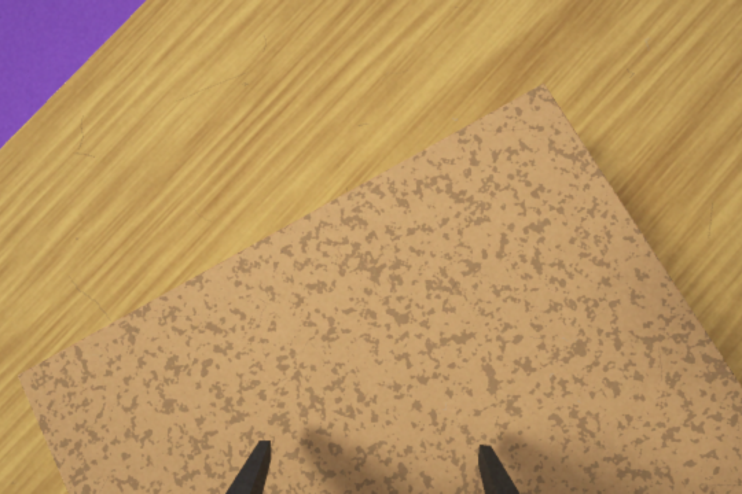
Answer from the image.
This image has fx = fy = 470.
The lateral move that lines the hand up with the box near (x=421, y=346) is 15 mm right.
Measured from the fingertips in the gripper frame, pixel (x=653, y=144) lies 133 mm right, 75 mm up and 122 mm forward.
Pixel (x=300, y=408) lies roughly 29 mm from the fingertips.
Aligning the TCP with pixel (x=267, y=107) requires a shift to the left.
Along the gripper's pointing direction, the box lies ahead of the fingertips by 24 mm.
The gripper's remaining advance to be level with pixel (x=267, y=107) is 136 mm.
From the wrist cam's viewpoint, getting the tool on the box means going up.
